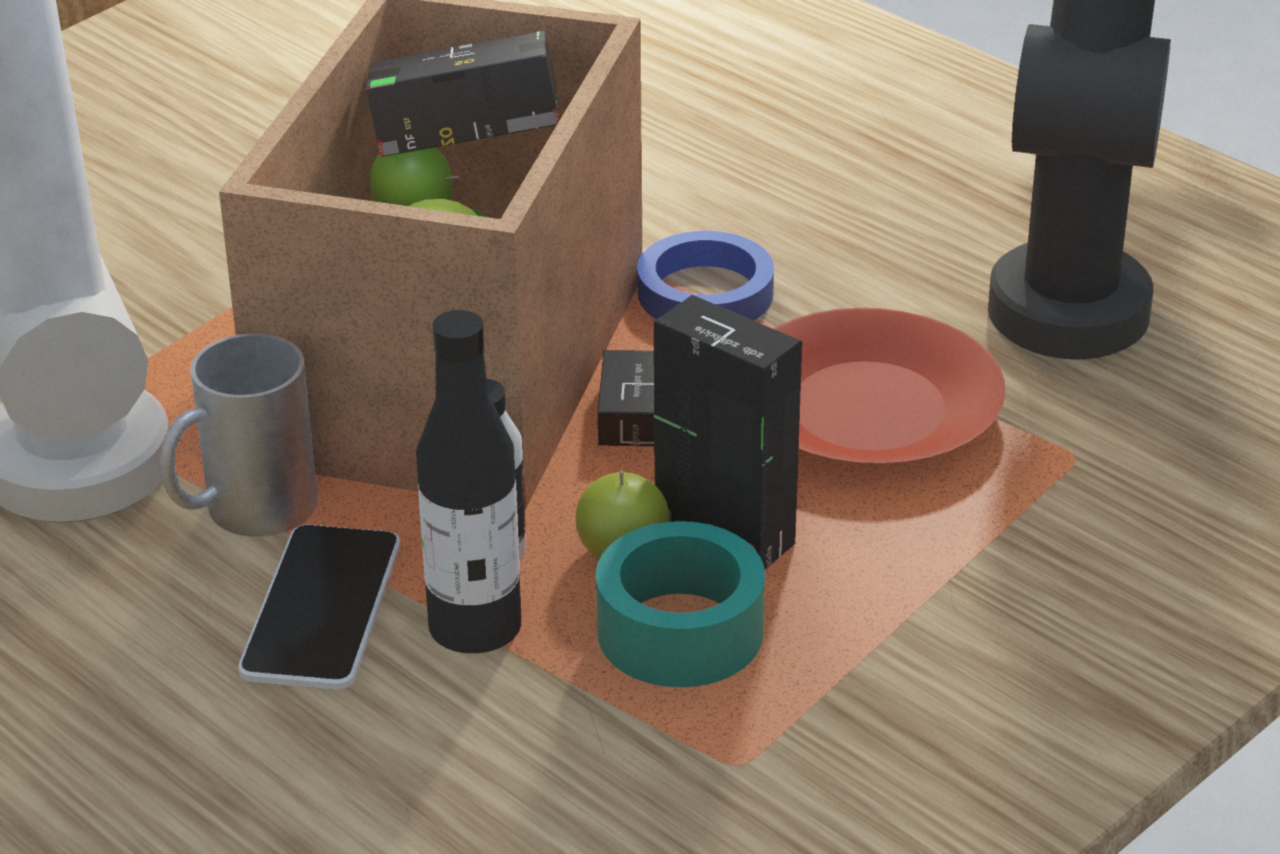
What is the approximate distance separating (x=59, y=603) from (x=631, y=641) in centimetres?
38.0

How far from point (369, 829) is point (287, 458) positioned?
30.0 centimetres

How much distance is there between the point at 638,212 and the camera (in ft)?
6.559

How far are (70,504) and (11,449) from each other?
2.43 inches

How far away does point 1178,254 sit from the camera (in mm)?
2065

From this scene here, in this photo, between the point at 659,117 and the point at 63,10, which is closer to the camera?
the point at 63,10

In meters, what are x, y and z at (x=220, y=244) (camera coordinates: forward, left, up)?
(2.087, 0.327, 0.142)

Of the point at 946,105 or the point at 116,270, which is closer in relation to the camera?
the point at 116,270

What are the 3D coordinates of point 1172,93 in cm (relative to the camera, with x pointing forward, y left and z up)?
(389.9, -77.6, 48.6)

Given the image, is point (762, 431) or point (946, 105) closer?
point (762, 431)

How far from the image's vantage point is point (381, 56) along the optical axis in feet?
6.399

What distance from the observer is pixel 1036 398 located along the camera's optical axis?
191.2 cm

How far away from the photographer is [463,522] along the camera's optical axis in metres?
1.630

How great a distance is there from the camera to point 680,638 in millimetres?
1641

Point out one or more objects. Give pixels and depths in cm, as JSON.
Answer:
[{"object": "box", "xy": [463, 94], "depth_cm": 184.9}, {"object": "phone", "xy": [320, 607], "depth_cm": 171.7}]

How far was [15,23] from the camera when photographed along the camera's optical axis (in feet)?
5.293

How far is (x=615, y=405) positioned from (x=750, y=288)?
18.5cm

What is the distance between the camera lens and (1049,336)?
1.939 meters
